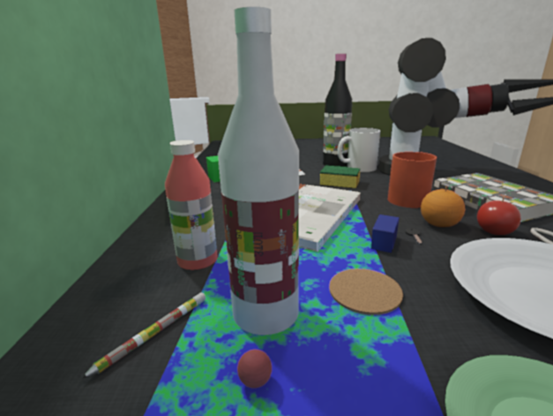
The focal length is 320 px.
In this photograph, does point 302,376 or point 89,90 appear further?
point 89,90

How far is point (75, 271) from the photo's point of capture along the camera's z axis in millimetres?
699

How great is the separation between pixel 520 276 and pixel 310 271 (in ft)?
0.90

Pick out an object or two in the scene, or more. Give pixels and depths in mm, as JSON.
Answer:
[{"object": "book", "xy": [495, 189], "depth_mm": 658}, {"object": "mug", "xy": [411, 178], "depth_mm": 632}, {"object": "ball", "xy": [254, 368], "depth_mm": 271}, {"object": "bottle", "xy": [337, 116], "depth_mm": 890}]

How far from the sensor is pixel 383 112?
4.379 ft

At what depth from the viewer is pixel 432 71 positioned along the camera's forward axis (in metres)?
0.75

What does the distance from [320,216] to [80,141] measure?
0.56 meters

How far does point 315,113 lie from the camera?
1337mm

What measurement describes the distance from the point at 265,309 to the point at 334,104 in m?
0.69

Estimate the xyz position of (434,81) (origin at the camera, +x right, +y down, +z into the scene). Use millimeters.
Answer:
(379, -303, 779)

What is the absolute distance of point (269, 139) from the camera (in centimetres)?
27.3

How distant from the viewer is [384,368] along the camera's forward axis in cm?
29.9

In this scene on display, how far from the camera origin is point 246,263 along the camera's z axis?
0.31m

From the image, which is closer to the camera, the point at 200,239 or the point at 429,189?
the point at 200,239

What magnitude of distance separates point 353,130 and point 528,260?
0.57 metres

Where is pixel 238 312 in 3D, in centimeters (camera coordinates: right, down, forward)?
(-4.0, 11.1, 34.5)

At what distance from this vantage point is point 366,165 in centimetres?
89.0

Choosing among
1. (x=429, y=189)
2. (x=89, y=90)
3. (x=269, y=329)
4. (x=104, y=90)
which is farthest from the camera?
(x=104, y=90)
